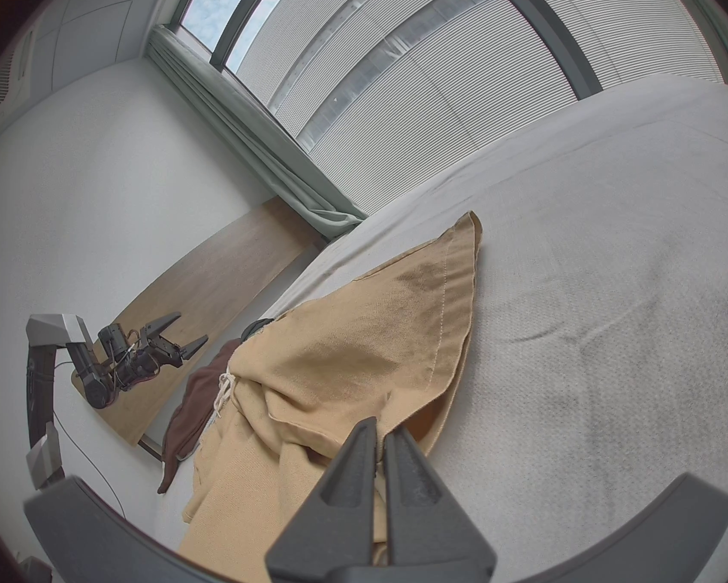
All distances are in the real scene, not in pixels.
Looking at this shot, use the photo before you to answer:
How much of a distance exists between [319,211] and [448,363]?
49.70 inches

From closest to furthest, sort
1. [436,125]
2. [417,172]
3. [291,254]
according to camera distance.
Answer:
[436,125]
[417,172]
[291,254]

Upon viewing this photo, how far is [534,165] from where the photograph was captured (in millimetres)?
252

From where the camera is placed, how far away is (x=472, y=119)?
2.524 feet

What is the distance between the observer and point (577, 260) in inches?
3.91

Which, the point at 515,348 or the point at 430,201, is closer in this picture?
the point at 515,348

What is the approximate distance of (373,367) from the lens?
134 mm

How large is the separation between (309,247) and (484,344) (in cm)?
136.3

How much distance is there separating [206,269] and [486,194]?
1.144 meters

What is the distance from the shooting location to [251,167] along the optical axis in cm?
121.2

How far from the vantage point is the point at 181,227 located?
929 millimetres

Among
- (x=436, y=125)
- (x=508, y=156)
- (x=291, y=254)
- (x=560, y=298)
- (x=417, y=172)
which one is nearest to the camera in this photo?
(x=560, y=298)

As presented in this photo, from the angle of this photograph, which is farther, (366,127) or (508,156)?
(366,127)

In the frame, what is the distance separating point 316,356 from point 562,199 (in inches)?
10.02

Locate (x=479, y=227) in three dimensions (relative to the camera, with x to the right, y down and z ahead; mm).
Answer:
(105, -59, 184)

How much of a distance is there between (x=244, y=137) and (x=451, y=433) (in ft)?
5.064

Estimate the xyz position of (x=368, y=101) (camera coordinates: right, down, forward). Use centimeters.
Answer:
(0.9, -94.9, 91.4)

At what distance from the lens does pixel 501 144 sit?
1.802ft

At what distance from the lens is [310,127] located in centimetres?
110.0

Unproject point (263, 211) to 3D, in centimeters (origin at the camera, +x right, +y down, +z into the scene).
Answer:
(-59.8, -48.0, 123.1)

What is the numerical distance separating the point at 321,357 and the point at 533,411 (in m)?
0.131

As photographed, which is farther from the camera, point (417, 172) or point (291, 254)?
point (291, 254)

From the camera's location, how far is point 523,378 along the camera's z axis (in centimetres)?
8.1
